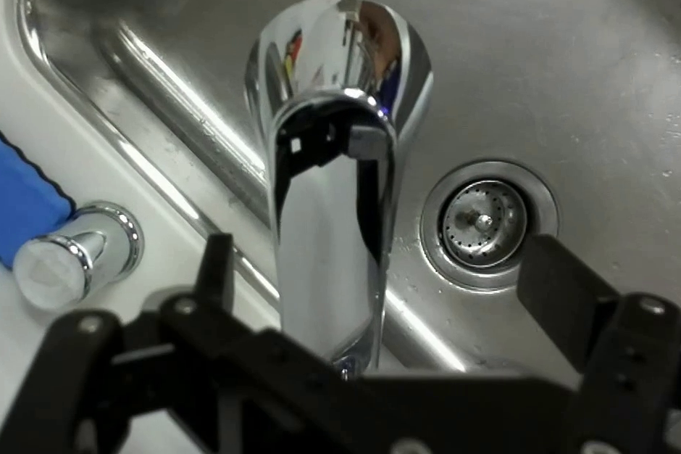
The chrome knob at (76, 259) doesn't move. Which direction in the frame, up or down, does the tap have to travel to reach it?
down
To end up at the tap, does the chrome knob have to move farther from the camera or closer to it?
closer
Horizontally in the image, is the chrome knob on the left or the right of the tap?
left
